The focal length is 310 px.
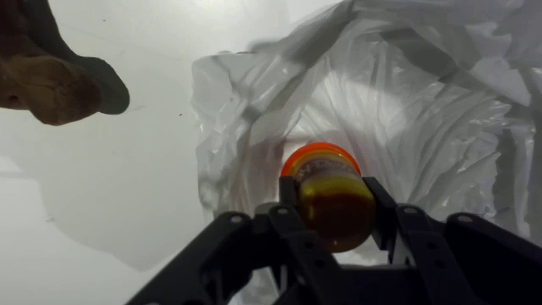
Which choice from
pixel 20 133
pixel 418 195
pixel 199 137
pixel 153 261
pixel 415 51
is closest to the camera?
pixel 415 51

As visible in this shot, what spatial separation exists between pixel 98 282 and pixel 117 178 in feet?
0.456

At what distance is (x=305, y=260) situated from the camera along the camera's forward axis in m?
0.089

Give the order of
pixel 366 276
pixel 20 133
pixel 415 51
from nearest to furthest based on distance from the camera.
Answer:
1. pixel 366 276
2. pixel 415 51
3. pixel 20 133

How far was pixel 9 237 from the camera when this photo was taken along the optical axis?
1.041ft

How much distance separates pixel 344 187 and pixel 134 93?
18.3cm

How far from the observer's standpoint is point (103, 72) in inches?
9.21

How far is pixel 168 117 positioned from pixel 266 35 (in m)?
0.098

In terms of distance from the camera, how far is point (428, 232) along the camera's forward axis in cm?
10.5

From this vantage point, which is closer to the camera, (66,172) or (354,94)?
(354,94)

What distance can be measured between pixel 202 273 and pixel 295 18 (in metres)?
0.172

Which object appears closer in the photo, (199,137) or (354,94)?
(354,94)

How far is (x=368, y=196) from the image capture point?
139 millimetres

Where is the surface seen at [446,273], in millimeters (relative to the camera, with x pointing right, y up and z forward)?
(47, -32, 84)

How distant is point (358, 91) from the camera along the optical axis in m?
0.194

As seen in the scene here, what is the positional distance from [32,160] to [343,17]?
284 mm

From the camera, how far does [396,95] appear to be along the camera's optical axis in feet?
0.638

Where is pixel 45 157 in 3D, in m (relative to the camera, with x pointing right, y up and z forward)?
(-0.199, -0.003, 0.273)

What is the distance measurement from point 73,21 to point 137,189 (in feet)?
0.452

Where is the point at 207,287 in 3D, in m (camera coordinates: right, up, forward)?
(-0.019, -0.039, 0.091)

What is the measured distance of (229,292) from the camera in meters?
0.113

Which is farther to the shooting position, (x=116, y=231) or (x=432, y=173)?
(x=116, y=231)

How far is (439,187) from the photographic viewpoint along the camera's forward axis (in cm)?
20.3
